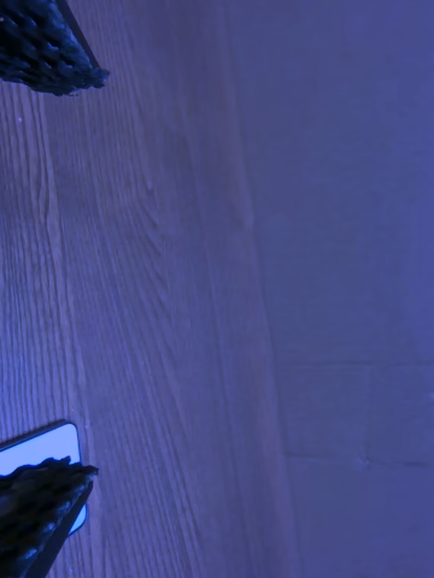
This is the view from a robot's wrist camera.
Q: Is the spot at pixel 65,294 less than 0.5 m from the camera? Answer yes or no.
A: yes
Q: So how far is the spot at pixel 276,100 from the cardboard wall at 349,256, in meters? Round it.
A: 0.27 m
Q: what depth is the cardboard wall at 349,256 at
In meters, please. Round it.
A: 0.57 m
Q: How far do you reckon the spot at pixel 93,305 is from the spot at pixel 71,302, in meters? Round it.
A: 0.02 m
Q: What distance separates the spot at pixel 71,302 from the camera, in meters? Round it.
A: 0.30 m
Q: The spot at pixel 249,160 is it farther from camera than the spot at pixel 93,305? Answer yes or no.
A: yes
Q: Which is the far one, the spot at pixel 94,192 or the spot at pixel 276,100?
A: the spot at pixel 276,100
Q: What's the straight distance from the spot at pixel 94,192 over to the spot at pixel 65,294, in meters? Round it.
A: 0.09 m
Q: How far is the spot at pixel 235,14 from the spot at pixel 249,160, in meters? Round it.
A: 0.24 m
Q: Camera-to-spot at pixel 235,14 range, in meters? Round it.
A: 0.62 m
